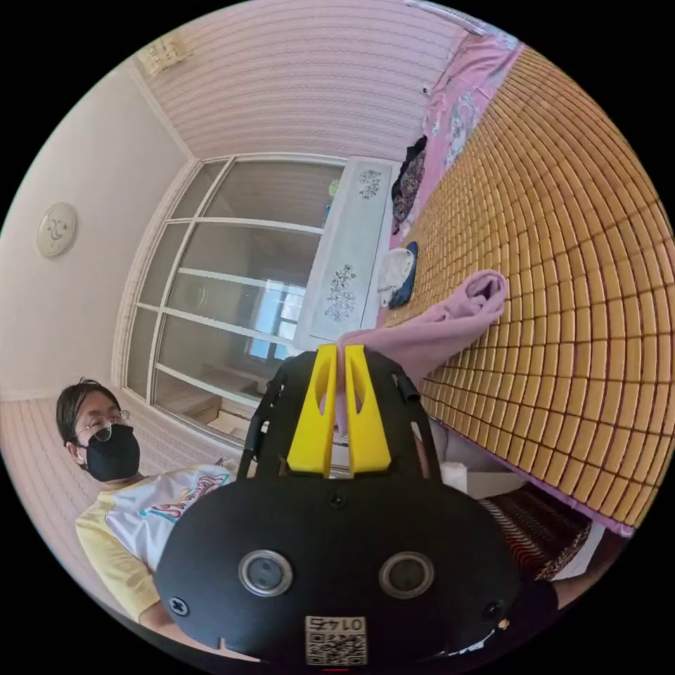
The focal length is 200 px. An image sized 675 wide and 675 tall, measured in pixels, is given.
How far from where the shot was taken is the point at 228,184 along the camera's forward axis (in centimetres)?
163.6

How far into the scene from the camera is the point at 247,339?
1.666 m

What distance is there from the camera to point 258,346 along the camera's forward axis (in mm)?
1667

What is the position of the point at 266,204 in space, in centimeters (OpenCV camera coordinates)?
(-74.9, -144.5, 166.8)

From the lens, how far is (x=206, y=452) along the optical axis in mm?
1498

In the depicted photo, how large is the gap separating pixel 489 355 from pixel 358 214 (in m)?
1.616

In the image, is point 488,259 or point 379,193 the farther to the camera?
point 379,193

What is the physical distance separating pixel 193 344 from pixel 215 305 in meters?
0.477

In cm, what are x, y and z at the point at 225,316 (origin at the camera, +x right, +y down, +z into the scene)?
(-105.0, -25.9, 164.0)

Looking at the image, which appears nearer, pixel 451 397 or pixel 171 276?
pixel 451 397

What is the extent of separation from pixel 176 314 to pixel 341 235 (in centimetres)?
181.0

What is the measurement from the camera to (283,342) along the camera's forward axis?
5.357 ft

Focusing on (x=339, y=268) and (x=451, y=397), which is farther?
(x=339, y=268)

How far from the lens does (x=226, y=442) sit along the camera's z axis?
5.264 feet

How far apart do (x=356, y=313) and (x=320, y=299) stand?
0.299m

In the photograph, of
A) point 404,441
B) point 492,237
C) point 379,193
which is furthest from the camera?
point 379,193

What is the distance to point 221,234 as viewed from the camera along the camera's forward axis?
1.625 metres

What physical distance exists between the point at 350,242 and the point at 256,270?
868mm

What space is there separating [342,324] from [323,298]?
0.803ft

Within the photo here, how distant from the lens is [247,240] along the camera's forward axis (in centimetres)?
162.7

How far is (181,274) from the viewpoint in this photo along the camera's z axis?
1.632 metres

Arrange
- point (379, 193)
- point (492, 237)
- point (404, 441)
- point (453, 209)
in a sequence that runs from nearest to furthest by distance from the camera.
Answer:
1. point (404, 441)
2. point (492, 237)
3. point (453, 209)
4. point (379, 193)

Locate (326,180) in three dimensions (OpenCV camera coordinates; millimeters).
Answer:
(-132, -1722, 1662)
